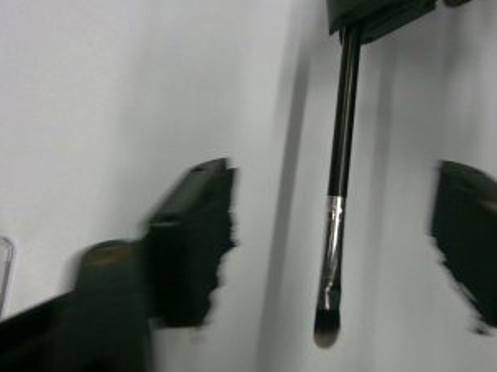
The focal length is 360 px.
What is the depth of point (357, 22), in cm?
14.0
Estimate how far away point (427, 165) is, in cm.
20.0
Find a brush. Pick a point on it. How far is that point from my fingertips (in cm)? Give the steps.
Where the fingertips would meet: pixel (331, 195), depth ≈ 11.2 cm
Brush: pixel (326, 318), depth ≈ 11.8 cm
Ahead = object depth - fingertip depth = 11.8 - 11.2 = 0.6 cm
Right of the fingertips ≈ -0.1 cm
Down from the fingertips ≈ 4.2 cm
Total distance = sqrt(ahead^2 + right^2 + down^2) = sqrt(0.6^2 + (-0.1)^2 + 4.2^2) = 4.2 cm
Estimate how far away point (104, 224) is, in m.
0.195
